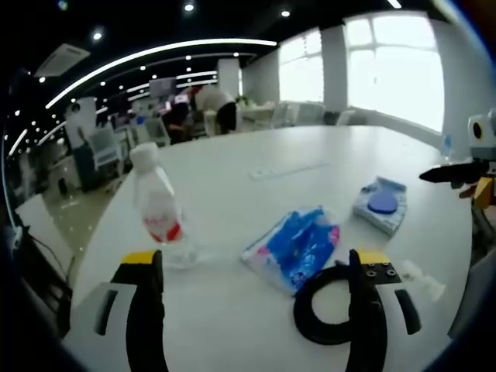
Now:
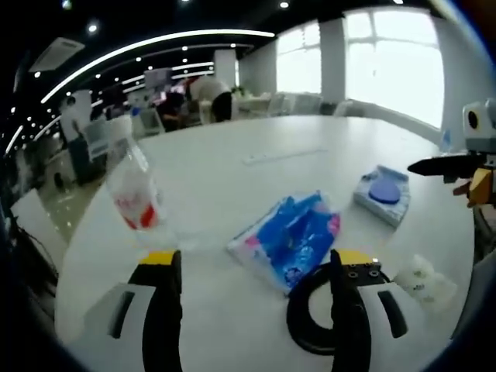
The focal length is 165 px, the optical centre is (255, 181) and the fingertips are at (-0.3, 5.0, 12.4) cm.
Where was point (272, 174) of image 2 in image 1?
[277, 190]
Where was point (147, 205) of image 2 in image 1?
[174, 223]
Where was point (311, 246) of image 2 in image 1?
[314, 254]
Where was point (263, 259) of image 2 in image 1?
[274, 265]
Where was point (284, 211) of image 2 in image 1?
[290, 224]
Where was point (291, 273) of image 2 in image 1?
[297, 277]
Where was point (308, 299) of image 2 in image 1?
[311, 299]
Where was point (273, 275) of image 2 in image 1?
[281, 279]
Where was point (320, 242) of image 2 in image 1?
[322, 251]
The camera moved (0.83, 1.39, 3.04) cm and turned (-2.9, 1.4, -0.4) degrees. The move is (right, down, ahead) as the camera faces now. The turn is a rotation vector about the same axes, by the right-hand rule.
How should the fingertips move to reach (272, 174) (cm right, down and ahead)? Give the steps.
Match in image 1: (277, 190)
Lens distortion: small
With the camera's turn undone = (277, 190) rotated by (2.9, -1.4, 0.4) degrees = (273, 182)
Parallax in y = 182 - 174 = 8 px, too small to triangulate
Depth ≈ 36.1 cm
Right of the camera = (x - centre x) × depth / focal length = (272 - 255) × 36.1 / 165 = 3.7 cm
Down from the camera = (y - centre y) × depth / focal length = (174 - 181) × 36.1 / 165 = -1.5 cm
From the fingertips = (right, down, depth) - fingertips = (3.7, -1.5, 36.1) - (-0.3, 5.0, 12.4) = (4.0, -6.5, 23.7) cm
Is that point where the fingertips would close? no
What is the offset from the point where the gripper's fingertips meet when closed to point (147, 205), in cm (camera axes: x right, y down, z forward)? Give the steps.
Match in image 1: (174, 223)
Lens distortion: too large to triangulate
Depth ≈ 13.4 cm
Right of the camera ≈ -10.4 cm
Down from the camera ≈ 2.3 cm
From the fingertips = (right, down, depth) - fingertips = (-10.4, 2.3, 13.4) - (-0.3, 5.0, 12.4) = (-10.1, -2.7, 1.0) cm
Is that point where the fingertips would close? no
